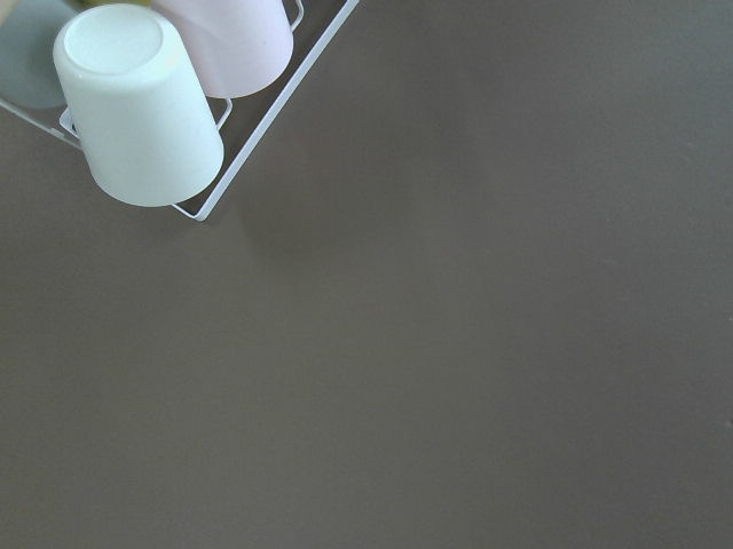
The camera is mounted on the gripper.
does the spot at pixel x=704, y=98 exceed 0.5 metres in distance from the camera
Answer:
no
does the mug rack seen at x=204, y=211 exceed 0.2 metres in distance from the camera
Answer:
yes
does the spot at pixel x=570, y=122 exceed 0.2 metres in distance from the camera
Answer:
yes
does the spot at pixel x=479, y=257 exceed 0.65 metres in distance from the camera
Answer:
no
